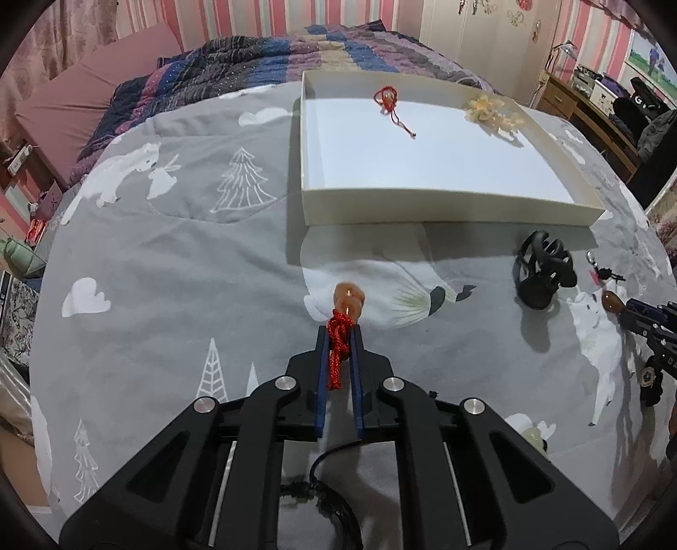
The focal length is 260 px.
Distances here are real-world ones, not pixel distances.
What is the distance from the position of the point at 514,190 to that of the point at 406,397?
246 millimetres

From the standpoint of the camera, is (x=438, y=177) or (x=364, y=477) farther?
(x=438, y=177)

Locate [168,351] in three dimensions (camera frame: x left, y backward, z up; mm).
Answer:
(103, -129, -50)

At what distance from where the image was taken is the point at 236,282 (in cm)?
15.5

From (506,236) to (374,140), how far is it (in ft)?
0.497

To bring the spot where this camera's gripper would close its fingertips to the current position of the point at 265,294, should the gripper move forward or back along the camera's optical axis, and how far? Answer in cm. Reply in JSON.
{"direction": "forward", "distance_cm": 2.1}

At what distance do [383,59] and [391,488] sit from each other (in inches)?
59.36

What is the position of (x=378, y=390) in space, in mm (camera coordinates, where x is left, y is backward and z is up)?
(-12, -71, -36)

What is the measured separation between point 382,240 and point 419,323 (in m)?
0.060

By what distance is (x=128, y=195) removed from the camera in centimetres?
19.6

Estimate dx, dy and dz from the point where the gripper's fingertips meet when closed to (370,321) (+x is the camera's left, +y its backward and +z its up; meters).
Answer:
(-0.019, -0.015, 0.005)

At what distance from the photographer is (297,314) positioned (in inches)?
5.76

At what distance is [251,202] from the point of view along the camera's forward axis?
0.188 meters

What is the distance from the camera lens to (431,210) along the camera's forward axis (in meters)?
0.170

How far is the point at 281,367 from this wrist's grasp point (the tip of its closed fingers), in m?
0.035

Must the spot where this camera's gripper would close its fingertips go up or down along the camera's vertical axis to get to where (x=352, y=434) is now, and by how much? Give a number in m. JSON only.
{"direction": "down", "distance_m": 0.049}

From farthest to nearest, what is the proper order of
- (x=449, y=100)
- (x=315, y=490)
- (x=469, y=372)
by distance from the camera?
(x=449, y=100), (x=469, y=372), (x=315, y=490)

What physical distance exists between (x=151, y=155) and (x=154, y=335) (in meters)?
0.225

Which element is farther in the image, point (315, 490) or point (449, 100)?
point (449, 100)

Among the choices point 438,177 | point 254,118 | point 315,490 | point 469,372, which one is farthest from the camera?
point 254,118

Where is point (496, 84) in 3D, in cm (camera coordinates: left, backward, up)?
(-164.3, -180.7, 191.7)

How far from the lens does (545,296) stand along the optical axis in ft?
0.466

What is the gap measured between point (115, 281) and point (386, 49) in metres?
1.719

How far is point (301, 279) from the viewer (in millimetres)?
157

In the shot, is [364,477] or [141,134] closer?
[364,477]

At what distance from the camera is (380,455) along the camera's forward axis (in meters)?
0.109

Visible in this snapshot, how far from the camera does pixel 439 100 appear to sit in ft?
0.953
